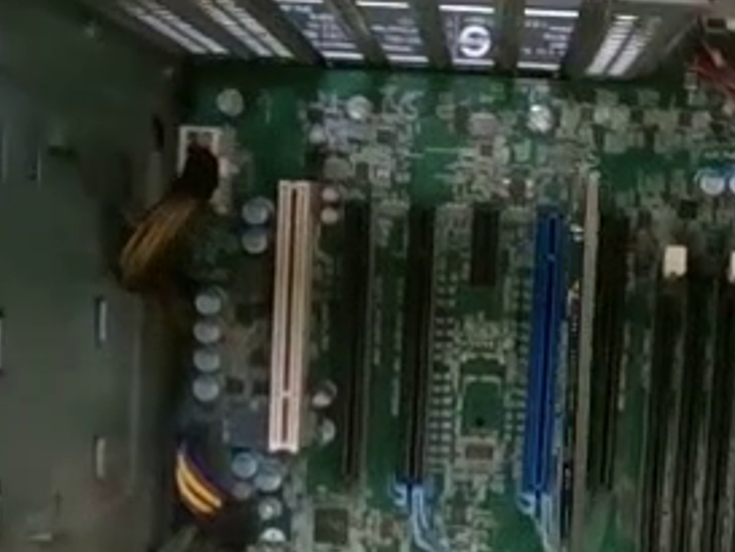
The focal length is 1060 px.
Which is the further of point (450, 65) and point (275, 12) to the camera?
point (450, 65)

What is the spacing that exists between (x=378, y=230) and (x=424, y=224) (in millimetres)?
18

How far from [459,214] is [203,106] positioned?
90mm

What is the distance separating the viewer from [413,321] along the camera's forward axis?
0.345 metres

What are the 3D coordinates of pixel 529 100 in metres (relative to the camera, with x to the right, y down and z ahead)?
(0.053, -0.056, 0.343)

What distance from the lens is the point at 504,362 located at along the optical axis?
1.133ft

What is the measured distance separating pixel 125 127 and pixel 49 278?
6.3 cm

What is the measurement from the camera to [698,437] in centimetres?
33.6

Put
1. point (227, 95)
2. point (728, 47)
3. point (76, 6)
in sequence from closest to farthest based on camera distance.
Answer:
point (76, 6), point (728, 47), point (227, 95)

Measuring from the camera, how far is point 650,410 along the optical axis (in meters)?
0.337

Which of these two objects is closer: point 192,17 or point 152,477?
point 192,17

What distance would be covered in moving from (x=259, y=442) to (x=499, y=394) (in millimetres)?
80

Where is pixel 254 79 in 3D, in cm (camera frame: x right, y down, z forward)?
(-3.6, -6.3, 35.2)

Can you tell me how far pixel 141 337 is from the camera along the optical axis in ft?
1.087

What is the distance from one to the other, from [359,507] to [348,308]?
67 millimetres

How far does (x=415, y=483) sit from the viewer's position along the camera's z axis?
338 mm

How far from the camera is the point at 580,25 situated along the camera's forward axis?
0.865ft

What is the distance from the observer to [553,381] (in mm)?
337

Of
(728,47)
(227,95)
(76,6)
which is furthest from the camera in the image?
(227,95)

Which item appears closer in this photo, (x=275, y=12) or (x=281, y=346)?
(x=275, y=12)

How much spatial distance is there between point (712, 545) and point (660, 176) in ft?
0.401

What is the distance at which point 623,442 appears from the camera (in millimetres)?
341

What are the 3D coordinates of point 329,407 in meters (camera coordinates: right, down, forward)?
(-0.012, 0.044, 0.350)
